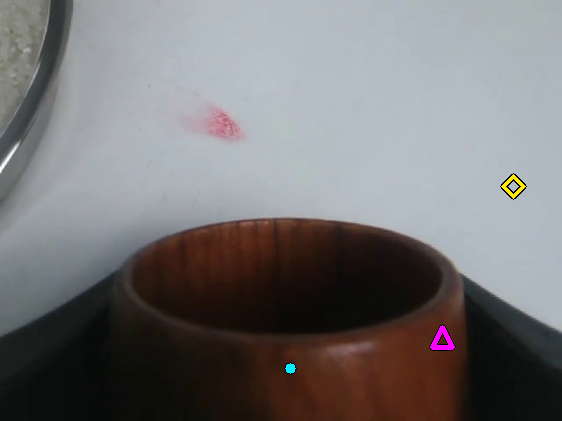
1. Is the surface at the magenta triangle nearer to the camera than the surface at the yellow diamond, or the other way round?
surface at the magenta triangle
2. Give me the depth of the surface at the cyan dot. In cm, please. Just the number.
6.3
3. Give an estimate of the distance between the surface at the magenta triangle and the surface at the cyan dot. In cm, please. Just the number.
3.1
